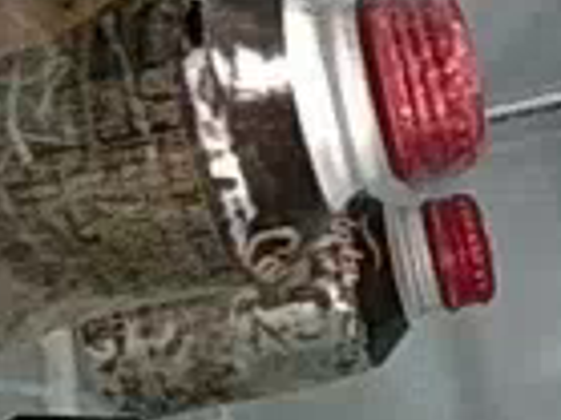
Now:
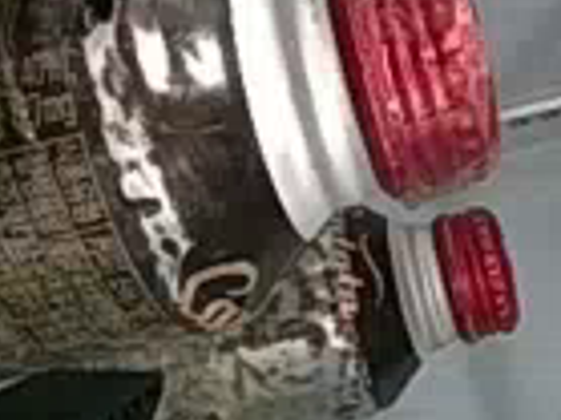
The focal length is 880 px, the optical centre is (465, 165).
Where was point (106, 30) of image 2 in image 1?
[199, 53]
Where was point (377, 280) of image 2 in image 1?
[375, 254]
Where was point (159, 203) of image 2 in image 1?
[235, 182]
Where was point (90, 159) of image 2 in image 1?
[188, 148]
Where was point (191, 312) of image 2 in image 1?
[250, 264]
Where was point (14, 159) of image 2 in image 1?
[133, 147]
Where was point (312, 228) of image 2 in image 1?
[338, 204]
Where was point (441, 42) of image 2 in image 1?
[444, 66]
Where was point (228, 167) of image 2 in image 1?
[282, 155]
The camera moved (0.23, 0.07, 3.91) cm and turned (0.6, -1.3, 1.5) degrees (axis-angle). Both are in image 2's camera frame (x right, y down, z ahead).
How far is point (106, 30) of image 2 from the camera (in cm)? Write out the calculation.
In image 1: (199, 53)
Lens distortion: small
With the camera's turn undone = (199, 53) rotated by (-0.6, 1.3, -1.5) degrees = (218, 70)
Shift in x = 218 − 106 = 112 px
Pixels from centre = 218 − 465 = -247 px
Depth = (focal length × move right − pixels from centre × move ahead) ÷ shift = (880 × 0.23 − (-247) × 3.91) ÷ 112 = (202.4 − (-965.77)) ÷ 112 = 1168.17 ÷ 112 = 10.4 cm
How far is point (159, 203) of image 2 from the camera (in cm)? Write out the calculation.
In image 1: (235, 182)
Lens distortion: small
With the camera's turn undone = (235, 182) rotated by (-0.6, 1.3, -1.5) degrees = (257, 197)
Shift in x = 257 − 159 = 98 px
Pixels from centre = 257 − 465 = -208 px
Depth = (focal length × move right − pixels from centre × move ahead) ÷ shift = (880 × 0.23 − (-208) × 3.91) ÷ 98 = (202.4 − (-813.28)) ÷ 98 = 1015.68 ÷ 98 = 10.4 cm
